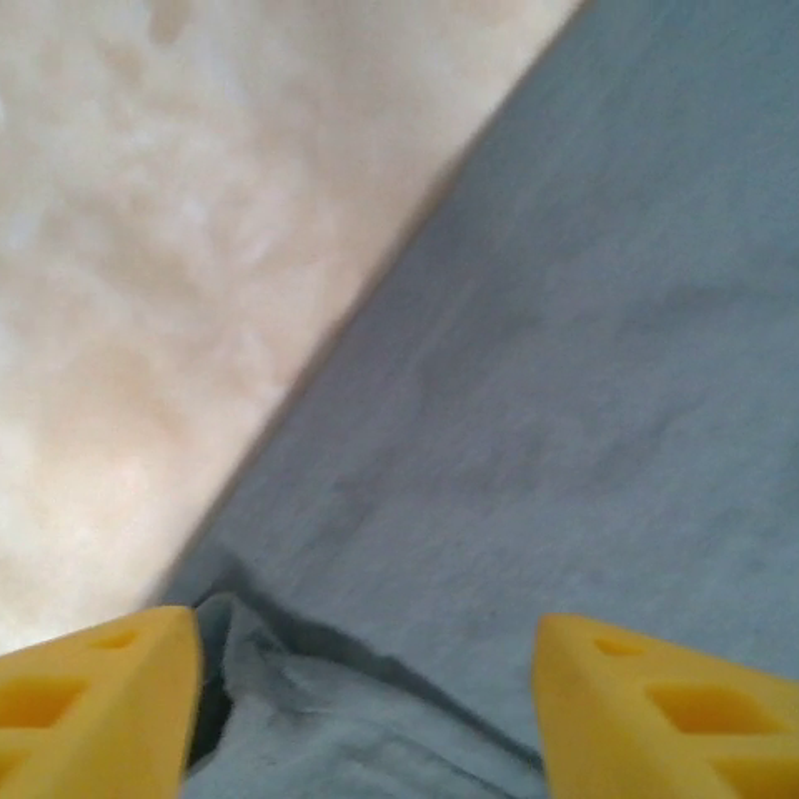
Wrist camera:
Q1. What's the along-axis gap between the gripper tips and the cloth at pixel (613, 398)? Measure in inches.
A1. Roughly 4.5 in.

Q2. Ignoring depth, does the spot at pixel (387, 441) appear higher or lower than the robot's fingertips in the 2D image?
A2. In the 2D image, the spot at pixel (387, 441) appears higher than the robot's fingertips.

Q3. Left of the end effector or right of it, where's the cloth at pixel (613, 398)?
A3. From what I can see, right.

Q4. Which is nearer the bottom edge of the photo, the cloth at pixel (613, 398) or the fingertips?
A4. The fingertips are nearer the bottom of the photo than the cloth at pixel (613, 398).

